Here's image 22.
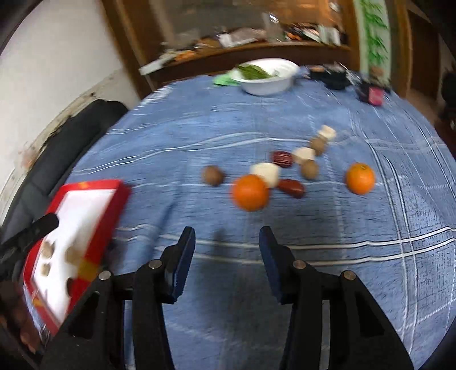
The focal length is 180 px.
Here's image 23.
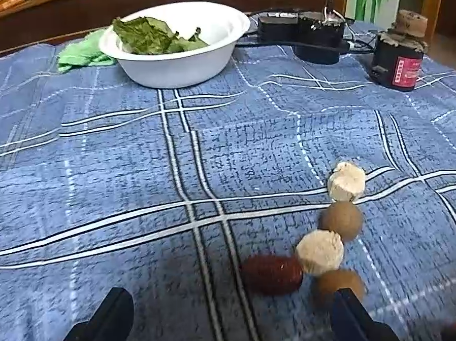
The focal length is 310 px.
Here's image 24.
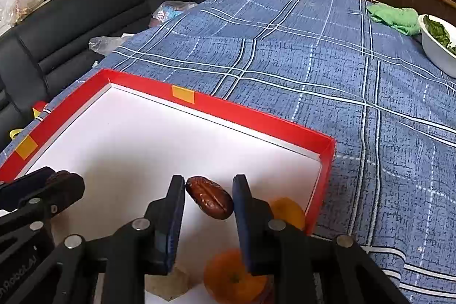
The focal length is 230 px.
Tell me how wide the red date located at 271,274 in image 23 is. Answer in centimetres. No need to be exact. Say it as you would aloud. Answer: Two centimetres
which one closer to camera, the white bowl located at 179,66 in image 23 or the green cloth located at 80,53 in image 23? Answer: The white bowl
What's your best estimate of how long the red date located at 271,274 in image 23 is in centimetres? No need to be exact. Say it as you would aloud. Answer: Three centimetres
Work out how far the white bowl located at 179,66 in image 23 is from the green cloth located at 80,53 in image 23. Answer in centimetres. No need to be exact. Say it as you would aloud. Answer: Nineteen centimetres
